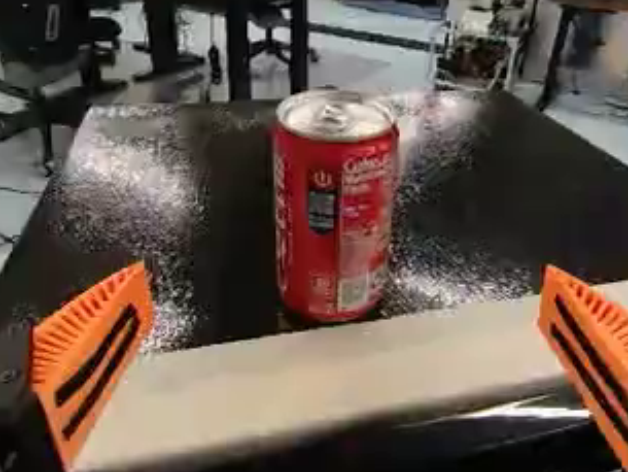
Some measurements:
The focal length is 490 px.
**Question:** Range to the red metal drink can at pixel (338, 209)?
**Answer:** Somewhere near 0.22m.

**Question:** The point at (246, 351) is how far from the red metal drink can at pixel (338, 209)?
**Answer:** Looks like 0.08m.

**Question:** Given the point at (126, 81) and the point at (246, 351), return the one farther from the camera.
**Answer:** The farther one is the point at (126, 81).

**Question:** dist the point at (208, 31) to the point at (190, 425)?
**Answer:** Roughly 4.22m.

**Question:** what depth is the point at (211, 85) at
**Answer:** That's 3.04m.

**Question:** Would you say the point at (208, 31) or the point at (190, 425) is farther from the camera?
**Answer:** That would be the point at (208, 31).

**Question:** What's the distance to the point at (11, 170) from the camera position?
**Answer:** Maybe 2.03m.

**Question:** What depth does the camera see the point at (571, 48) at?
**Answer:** It's 2.92m away.

